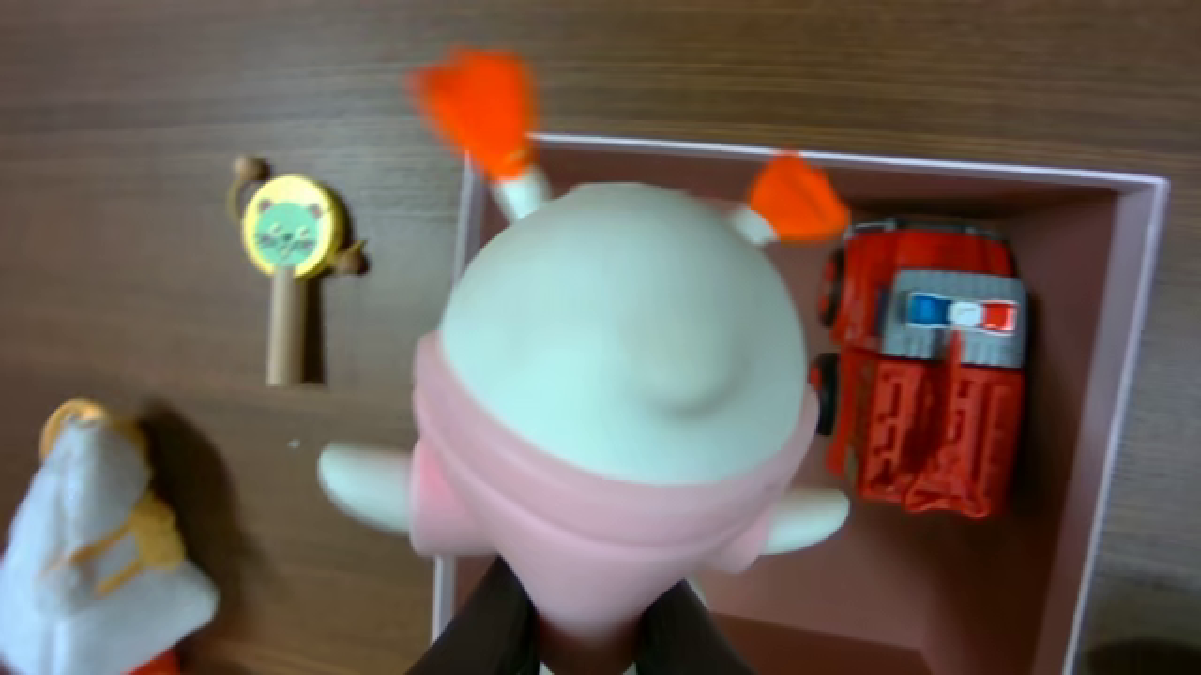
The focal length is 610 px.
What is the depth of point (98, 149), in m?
0.32
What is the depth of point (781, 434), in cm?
6.9
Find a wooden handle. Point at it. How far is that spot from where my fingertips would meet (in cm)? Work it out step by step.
Where the fingertips would meet: pixel (593, 558), depth: about 9.5 cm
Wooden handle: pixel (286, 338), depth: about 29.2 cm
Forward = object depth - fingertip depth = 29.2 - 9.5 = 19.7 cm
Right of the fingertips: about -14.9 cm
Down from the fingertips: about -3.3 cm
Total distance = sqrt(forward^2 + right^2 + down^2) = sqrt(19.7^2 + (-14.9)^2 + (-3.3)^2) = 24.9 cm
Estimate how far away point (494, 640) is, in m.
0.06
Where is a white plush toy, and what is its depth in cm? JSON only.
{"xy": [106, 597], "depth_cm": 27.7}
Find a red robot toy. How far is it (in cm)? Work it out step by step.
Pixel: (924, 291)
Edges: (903, 506), (934, 223)
Span in pixels = sqrt((934 - 903)^2 + (506 - 223)^2) = 285 px
Real span: about 9.8 cm
Distance = focal length * real span / span in pixels = 610 * 9.8 / 285 = 21.0 cm
